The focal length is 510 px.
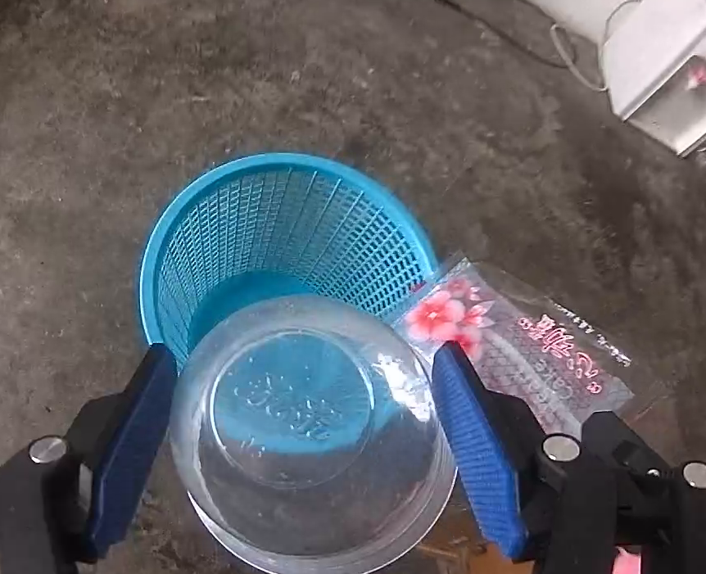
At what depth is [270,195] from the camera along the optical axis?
0.456 meters

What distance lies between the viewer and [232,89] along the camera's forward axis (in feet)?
2.272

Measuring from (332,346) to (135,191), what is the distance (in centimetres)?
56.6

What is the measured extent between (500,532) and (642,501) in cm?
2.5

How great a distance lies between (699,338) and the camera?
84.9 cm

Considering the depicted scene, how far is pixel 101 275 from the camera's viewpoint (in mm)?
550

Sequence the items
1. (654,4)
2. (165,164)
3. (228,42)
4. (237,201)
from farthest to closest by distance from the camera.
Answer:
(654,4)
(228,42)
(165,164)
(237,201)

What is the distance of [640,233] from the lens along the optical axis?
87.9cm

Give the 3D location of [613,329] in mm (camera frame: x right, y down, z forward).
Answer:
(442, 82, 772)

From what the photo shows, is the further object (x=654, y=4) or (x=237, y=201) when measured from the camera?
(x=654, y=4)

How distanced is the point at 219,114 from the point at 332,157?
0.578ft

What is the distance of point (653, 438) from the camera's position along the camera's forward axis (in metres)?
0.736

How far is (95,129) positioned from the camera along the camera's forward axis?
60.3cm

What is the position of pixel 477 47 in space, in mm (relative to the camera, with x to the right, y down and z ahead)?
(259, -471, 905)

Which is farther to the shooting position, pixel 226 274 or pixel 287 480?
pixel 226 274

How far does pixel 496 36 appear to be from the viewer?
0.943 metres

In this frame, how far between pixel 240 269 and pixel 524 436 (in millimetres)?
494
